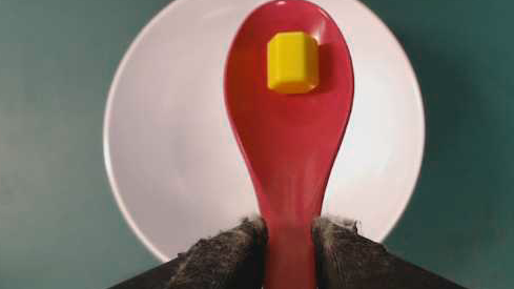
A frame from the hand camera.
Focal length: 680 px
Q1. What would you say the width of the yellow hexagonal prism block @ (291, 60) is, in mm? A rough figure will do.
A1. 12

Q2. Determine the distance from the red spoon @ (288, 131) to the yellow hexagonal prism block @ (291, 60). Answer in mm. A rough figure will do.
A2. 16

Q3. The red spoon @ (288, 131) — depth, in mm? A rough figure will do.
A3. 155

